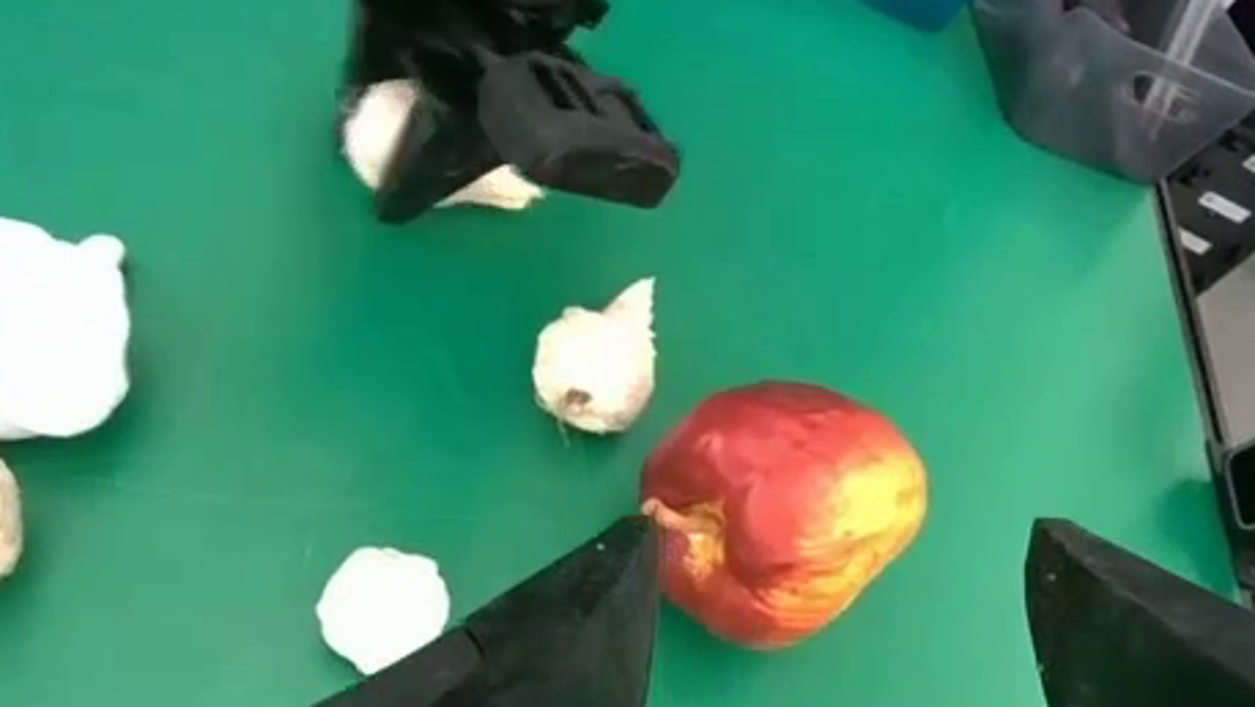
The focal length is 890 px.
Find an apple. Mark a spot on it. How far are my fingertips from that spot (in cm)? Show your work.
Where the fingertips would meet: at (819, 559), depth ≈ 11.0 cm
Apple: at (785, 511), depth ≈ 23.0 cm
Ahead = object depth - fingertip depth = 23.0 - 11.0 = 12.0 cm
Right of the fingertips ≈ 0.2 cm
Down from the fingertips ≈ 0.9 cm
Total distance = √(ahead² + right² + down²) = √(12.0² + 0.2² + 0.9²) = 12.0 cm
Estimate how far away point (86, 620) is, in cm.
21.8
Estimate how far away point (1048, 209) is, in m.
0.509
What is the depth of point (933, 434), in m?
0.373
